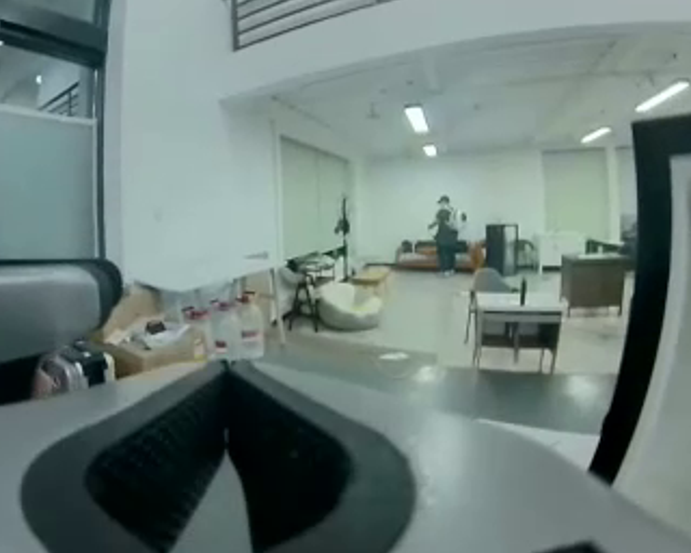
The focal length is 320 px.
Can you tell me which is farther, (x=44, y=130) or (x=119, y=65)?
(x=119, y=65)

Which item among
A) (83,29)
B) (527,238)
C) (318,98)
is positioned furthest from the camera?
(527,238)

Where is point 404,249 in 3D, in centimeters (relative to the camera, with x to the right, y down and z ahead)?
(131.3, -57.3, 748.3)

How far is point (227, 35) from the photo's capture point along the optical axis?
2.699 metres

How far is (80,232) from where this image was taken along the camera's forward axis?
1880 mm

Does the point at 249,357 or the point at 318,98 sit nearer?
the point at 249,357

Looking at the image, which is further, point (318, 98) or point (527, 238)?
point (527, 238)

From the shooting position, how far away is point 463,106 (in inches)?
162.55

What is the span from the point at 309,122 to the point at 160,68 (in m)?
3.012

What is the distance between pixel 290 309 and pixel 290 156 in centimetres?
219.9

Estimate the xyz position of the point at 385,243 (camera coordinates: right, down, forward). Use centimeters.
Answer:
(90.2, -73.2, 755.8)

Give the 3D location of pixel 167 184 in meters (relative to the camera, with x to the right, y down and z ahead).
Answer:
(-1.411, -0.715, 2.268)

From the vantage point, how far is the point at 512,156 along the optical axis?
6545mm

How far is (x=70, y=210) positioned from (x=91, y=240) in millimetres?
306

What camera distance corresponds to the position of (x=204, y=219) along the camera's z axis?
2.748m

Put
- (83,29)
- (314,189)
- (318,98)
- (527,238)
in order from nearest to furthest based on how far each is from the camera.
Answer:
1. (83,29)
2. (318,98)
3. (314,189)
4. (527,238)

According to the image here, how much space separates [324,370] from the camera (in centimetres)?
261.4

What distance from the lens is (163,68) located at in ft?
6.602

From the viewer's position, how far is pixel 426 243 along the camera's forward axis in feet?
24.135

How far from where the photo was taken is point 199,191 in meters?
2.647

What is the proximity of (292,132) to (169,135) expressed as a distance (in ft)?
7.601

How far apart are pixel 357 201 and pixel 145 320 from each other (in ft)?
18.787

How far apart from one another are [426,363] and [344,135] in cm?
451.5
